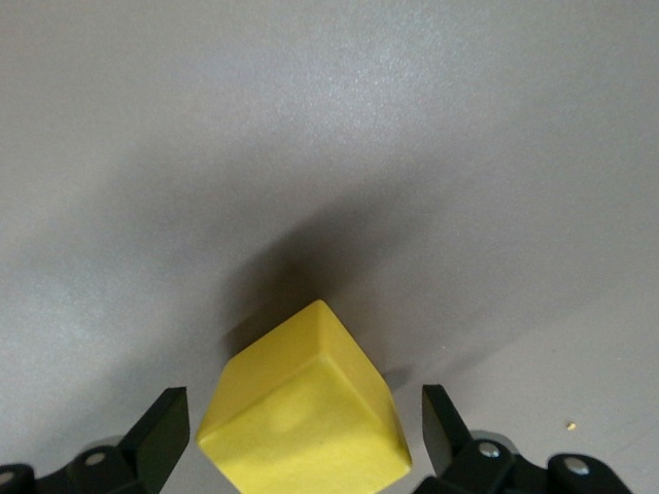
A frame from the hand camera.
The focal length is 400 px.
Checking: how far is the point at 636,233 from my camera right now, in centimetres? Reply in plain English.

It's 15.8 cm away.

What's the depth of the point at 75,275 in this frame, in centimetres? Reply in plain English.

About 15.2 cm.

The point at 517,311 to the point at 481,218, how far, in centimetres? Reply in plain English.

My estimate is 4.3 cm.

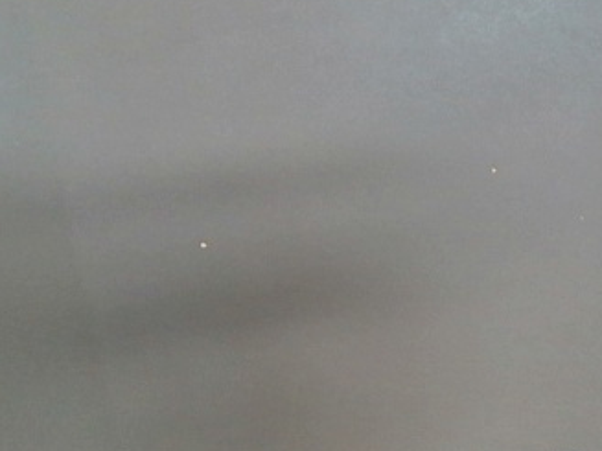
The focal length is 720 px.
Checking: how far is the point at 15,273 from my camera right now, in centimetres? Reply in plain English.

It's 63.4 cm away.

What's the depth of the point at 203,391 in this frame, in centimetres? Reply in plain English.

About 63.6 cm.

The point at 266,354 to the point at 67,85, how far, in centimetres? Reply in plain English.

My estimate is 27.4 cm.

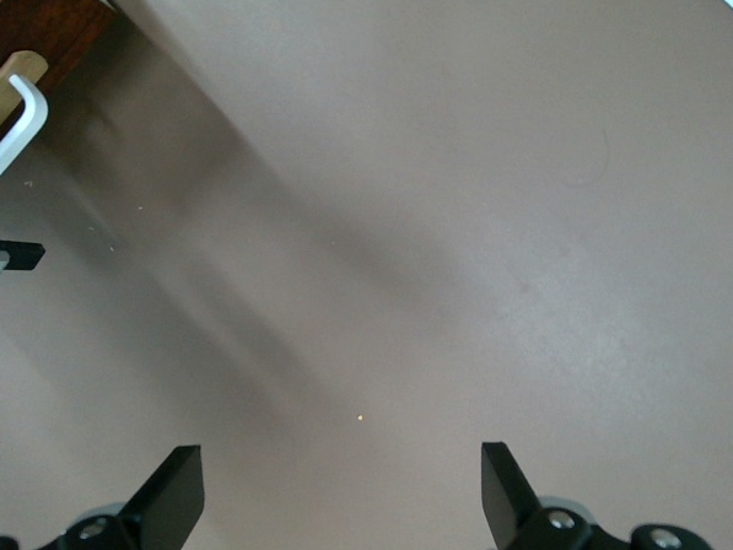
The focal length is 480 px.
Checking: how far is the point at 354,267 from my camera right now, in centimetres? Reply in plain English.

It's 45.8 cm away.

What's the depth of the point at 329,524 in this frame, in centimetres? Reply in plain English.

About 47.7 cm.

The point at 329,524 to the point at 166,370, how far, in centimetres? Reply in plain English.

My estimate is 23.2 cm.

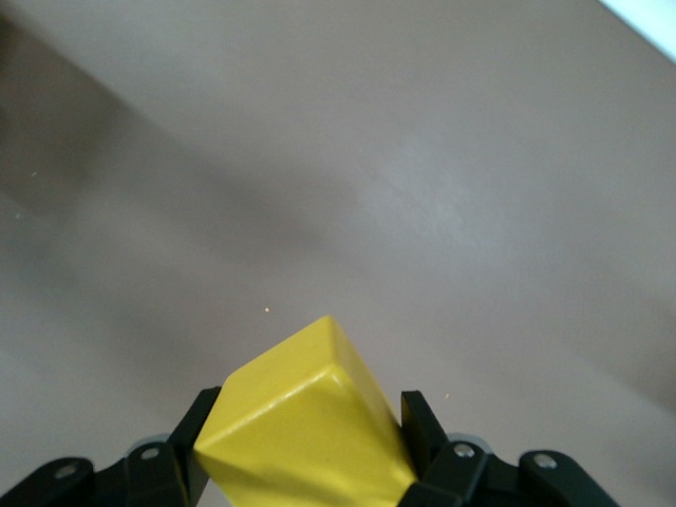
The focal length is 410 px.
Checking: how far is the point at 506,106 from my camera right now, in centimetres? Reply in plain English.

It's 44.2 cm away.

What's the depth of the point at 73,216 in this frame, in centimetres? Reply in plain English.

About 47.7 cm.

The point at 506,106 to the point at 73,216, how far, in centimetres? Reply in plain English.

My estimate is 50.9 cm.

